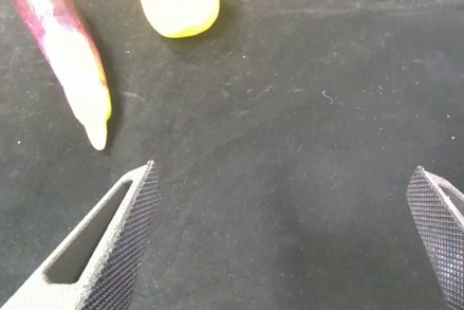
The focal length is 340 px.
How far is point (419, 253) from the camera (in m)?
0.203
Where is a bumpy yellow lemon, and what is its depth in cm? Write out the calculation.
Pixel: (179, 17)
Endpoints: (148, 19), (215, 19)
Span in pixels = 215 - 148 = 67 px
True span ~ 5.0 cm
Distance from the camera = focal length * true span / span in pixels = 340 * 5.0 / 67 = 25.4 cm
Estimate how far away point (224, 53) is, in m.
0.274
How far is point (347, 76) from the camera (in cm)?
25.8
